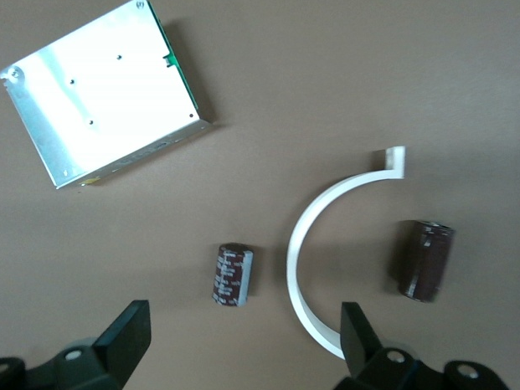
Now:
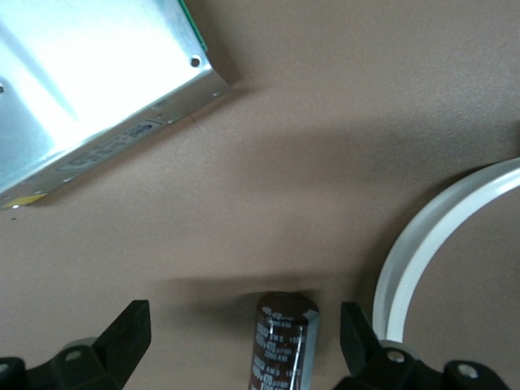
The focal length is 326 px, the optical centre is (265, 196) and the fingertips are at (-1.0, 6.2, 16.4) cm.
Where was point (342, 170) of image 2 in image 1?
[272, 174]
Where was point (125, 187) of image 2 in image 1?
[147, 177]
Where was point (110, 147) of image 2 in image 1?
[142, 154]
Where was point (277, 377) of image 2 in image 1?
[227, 285]
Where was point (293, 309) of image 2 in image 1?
[238, 248]
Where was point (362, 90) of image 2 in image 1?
[285, 128]
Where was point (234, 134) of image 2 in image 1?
[212, 150]
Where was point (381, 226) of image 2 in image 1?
[292, 207]
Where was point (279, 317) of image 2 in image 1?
[229, 251]
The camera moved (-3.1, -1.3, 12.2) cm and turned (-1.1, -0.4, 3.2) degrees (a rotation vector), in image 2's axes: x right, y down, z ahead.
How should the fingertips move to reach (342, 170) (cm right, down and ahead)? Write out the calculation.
In image 1: (272, 174)
Lens distortion: small
Without the rotation = (272, 174) rotated by (1.1, 0.4, -3.2) degrees = (273, 167)
Shift in x = 273 - 342 = -69 px
Pixels from centre = 273 - 265 = 8 px
Depth = (focal length * move right - pixels from centre * move ahead) / shift = (326 * (-3.1) - 8 * 12.2) / (-69) = (-1010.6 - 97.6) / (-69) = -1108.2 / (-69) = 16.1 cm
Right of the camera = (x - centre x) * depth / focal length = (342 - 265) * 16.1 / 326 = 3.8 cm
Down from the camera = (y - centre y) * depth / focal length = (170 - 196) * 16.1 / 326 = -1.3 cm
From the fingertips = (right, down, depth) - fingertips = (3.8, -1.3, 16.1) - (-1.0, 6.2, 16.4) = (4.8, -7.5, -0.3) cm
If I closed now, would that point be between the fingertips? no
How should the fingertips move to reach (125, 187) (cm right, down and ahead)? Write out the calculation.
In image 1: (147, 177)
Lens distortion: small, but there's too little parallax to triangulate reliably
Estimated depth ~ 16.8 cm
Right of the camera = (x - centre x) * depth / focal length = (125 - 265) * 16.8 / 326 = -7.2 cm
Down from the camera = (y - centre y) * depth / focal length = (187 - 196) * 16.8 / 326 = -0.5 cm
From the fingertips = (right, down, depth) - fingertips = (-7.2, -0.5, 16.8) - (-1.0, 6.2, 16.4) = (-6.2, -6.7, 0.4) cm
If I closed now, would that point be between the fingertips? no
